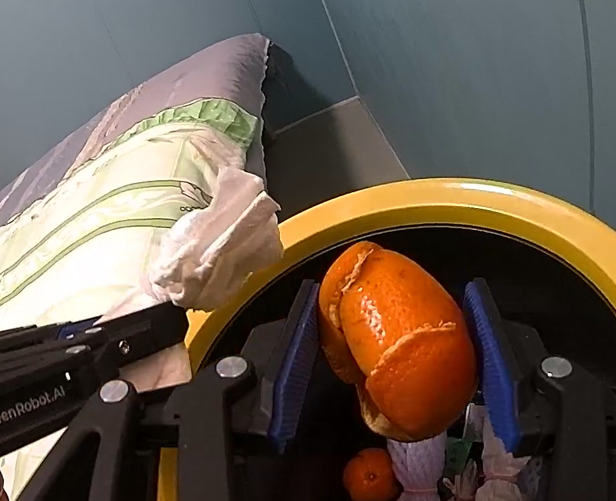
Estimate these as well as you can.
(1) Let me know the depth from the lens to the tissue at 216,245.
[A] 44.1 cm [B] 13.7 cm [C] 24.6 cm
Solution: B
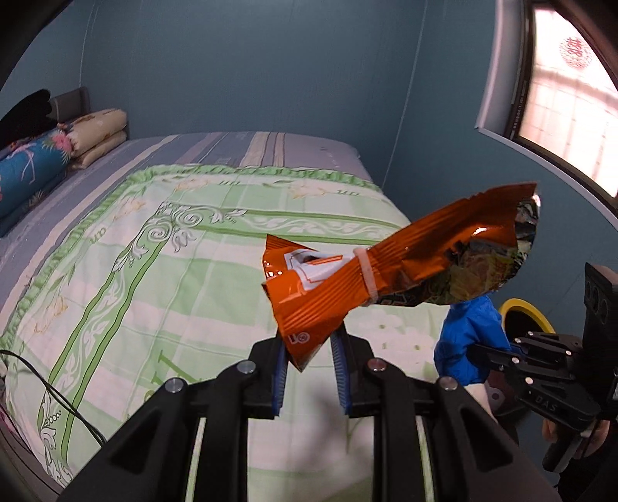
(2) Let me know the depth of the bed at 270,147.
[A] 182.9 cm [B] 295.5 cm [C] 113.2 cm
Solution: C
